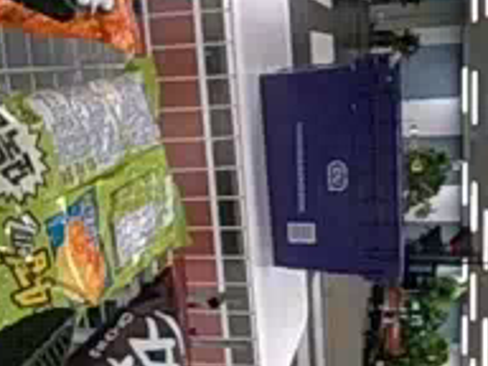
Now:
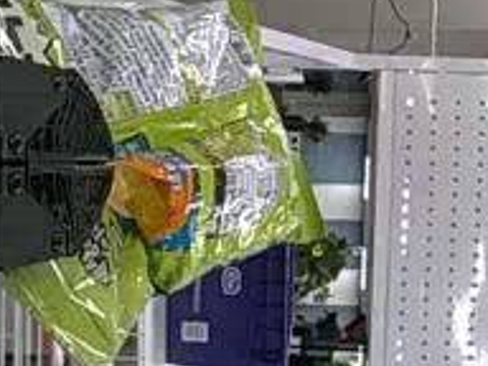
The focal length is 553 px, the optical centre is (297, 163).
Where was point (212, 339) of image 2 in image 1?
[320, 240]
